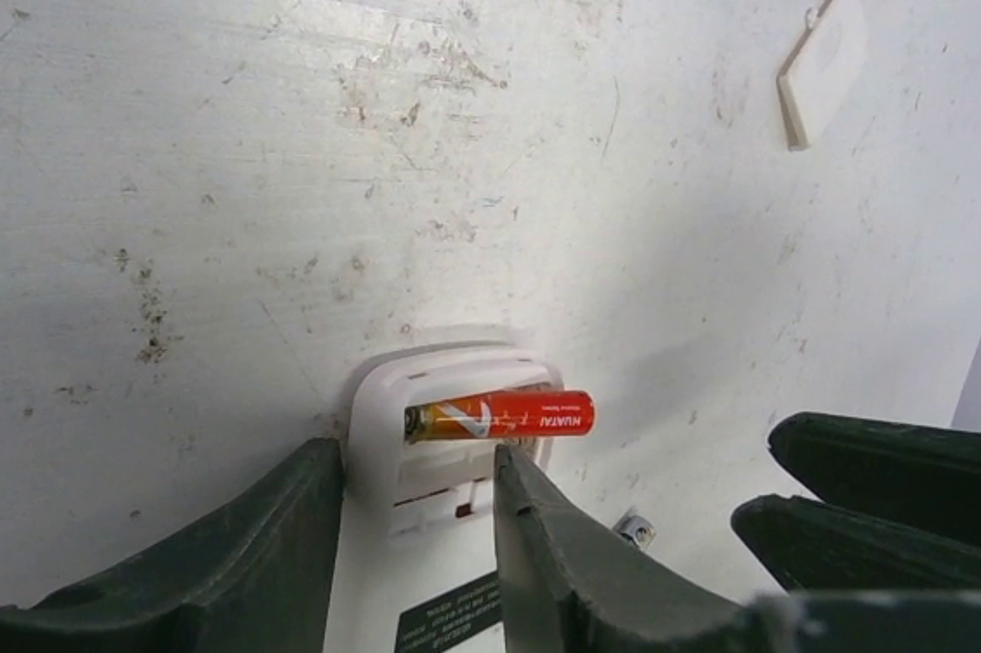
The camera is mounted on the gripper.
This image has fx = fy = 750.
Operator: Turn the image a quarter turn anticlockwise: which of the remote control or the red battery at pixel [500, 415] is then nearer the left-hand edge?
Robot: the red battery
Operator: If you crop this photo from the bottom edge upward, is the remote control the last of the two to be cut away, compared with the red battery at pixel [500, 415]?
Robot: no
